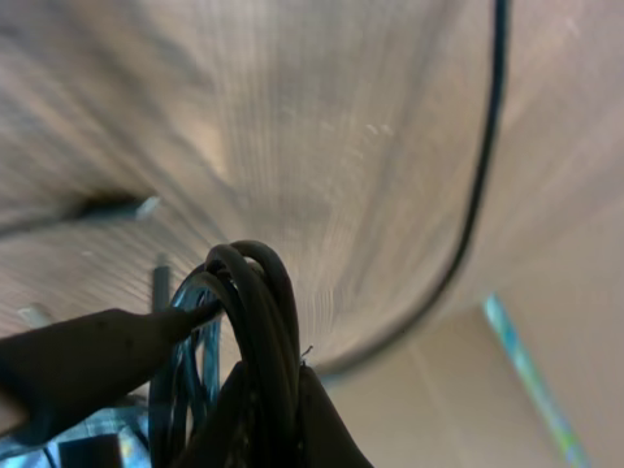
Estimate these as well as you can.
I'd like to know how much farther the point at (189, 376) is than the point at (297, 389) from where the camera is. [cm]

5.9

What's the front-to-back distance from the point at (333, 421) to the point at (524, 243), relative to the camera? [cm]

52.0

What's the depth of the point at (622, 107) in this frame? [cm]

29.3

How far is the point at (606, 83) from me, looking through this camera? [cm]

25.3

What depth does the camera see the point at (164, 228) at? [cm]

21.2

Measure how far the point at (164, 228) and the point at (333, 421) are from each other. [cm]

16.9

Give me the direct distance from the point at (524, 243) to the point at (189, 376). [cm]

55.3

